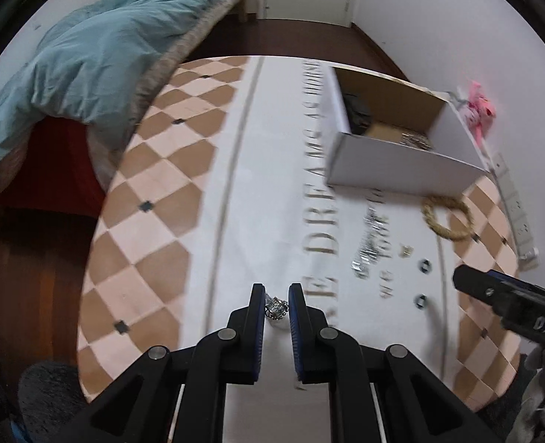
In this picture, how far from the camera is the point at (218, 50)?
A. 200.9 centimeters
B. 338.6 centimeters
C. 119.2 centimeters
C
Estimate the camera's range to the point at (131, 99).
A. 27.6 centimeters
B. 10.0 centimeters
C. 45.9 centimeters
D. 16.6 centimeters
A
How far does the camera sit from the point at (257, 417)?
A. 9.1 centimeters
B. 13.0 centimeters
B
Is the point at (261, 225) less than 40 centimeters away from where the picture was taken?
A. Yes
B. No
A
Is distance camera to the point at (383, 144) smaller than 36 centimeters?
A. Yes
B. No
A
What's the z-distance of the point at (115, 194) from the camera?
A. 13.9 centimeters
B. 9.3 centimeters
C. 20.7 centimeters
D. 6.3 centimeters
C
What depth does the camera see the point at (110, 214) at?
A. 14.0 centimeters
B. 19.7 centimeters
C. 27.8 centimeters
D. 9.9 centimeters
B
What distance is there between the point at (115, 194) and the point at (257, 417)?
A. 25.8 centimeters
B. 14.0 centimeters
A
